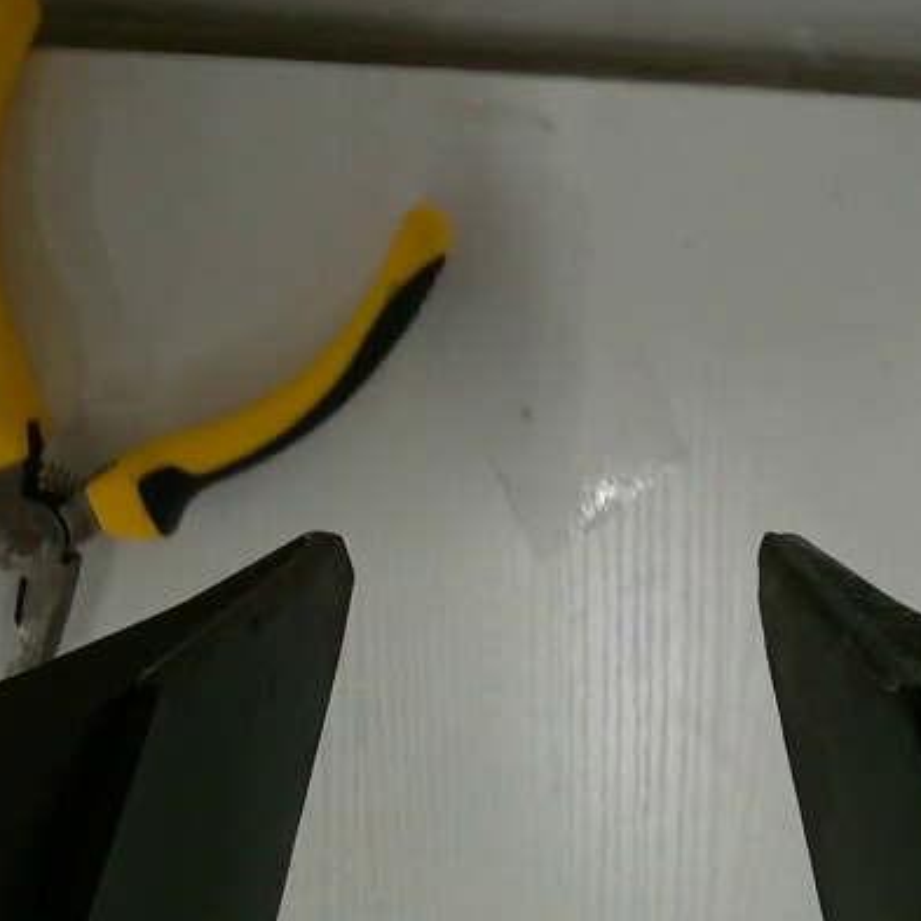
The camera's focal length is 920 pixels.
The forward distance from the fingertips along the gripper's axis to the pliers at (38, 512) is 2.7 cm.
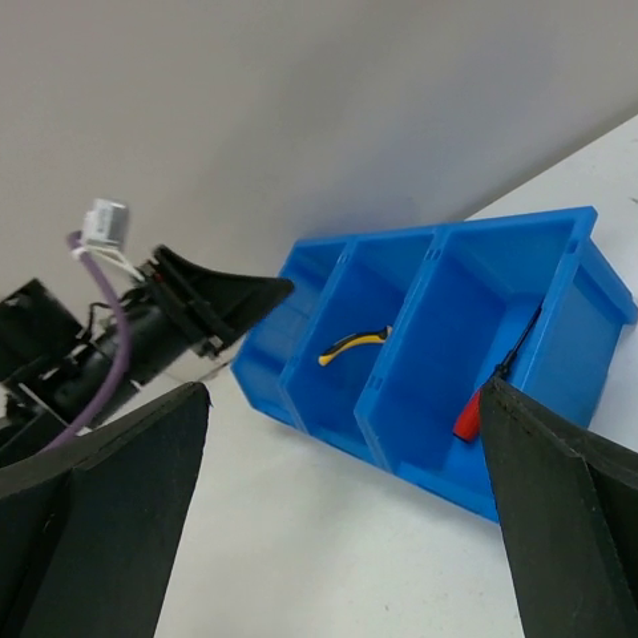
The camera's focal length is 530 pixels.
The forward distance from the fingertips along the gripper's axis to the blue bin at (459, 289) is 26.4 cm.
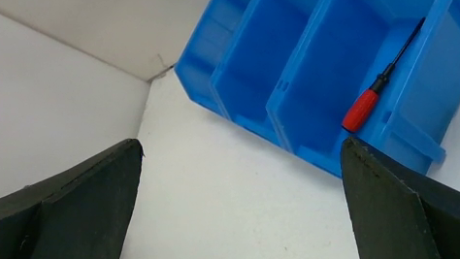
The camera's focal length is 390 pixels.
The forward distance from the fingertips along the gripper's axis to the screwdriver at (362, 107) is 19.8 cm.
